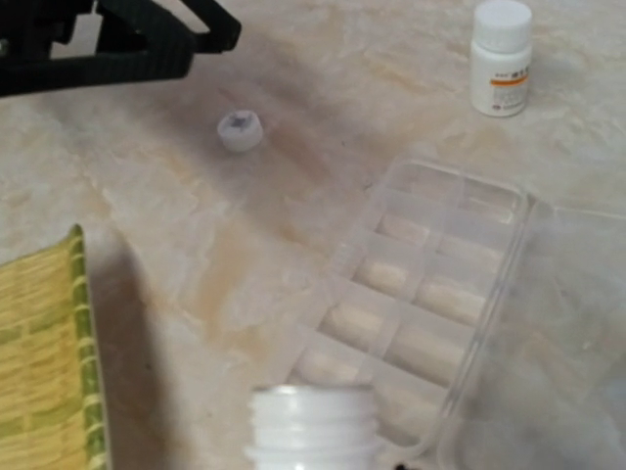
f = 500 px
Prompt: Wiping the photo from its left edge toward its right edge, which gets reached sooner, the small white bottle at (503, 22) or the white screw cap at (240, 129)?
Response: The white screw cap

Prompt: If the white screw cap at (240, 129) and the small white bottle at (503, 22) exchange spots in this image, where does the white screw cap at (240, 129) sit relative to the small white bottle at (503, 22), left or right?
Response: Right

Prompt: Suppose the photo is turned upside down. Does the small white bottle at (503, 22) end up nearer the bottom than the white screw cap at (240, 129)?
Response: Yes

